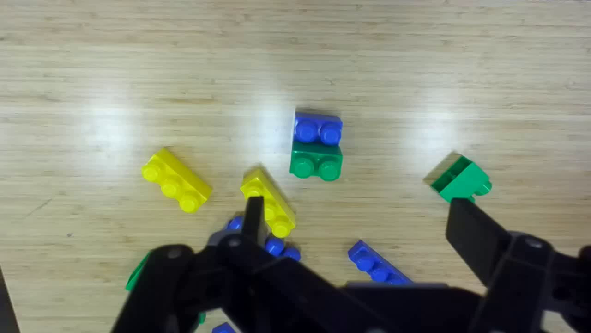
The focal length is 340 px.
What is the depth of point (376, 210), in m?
0.531
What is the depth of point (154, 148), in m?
0.491
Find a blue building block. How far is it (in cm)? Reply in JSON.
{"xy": [372, 264], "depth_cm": 52.2}
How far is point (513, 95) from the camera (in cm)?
47.7
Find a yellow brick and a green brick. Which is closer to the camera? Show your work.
Yellow brick: pixel (165, 171), depth ≈ 46.0 cm
Green brick: pixel (316, 158), depth ≈ 41.1 cm
Comparison: 41.1 < 46.0
Answer: green brick
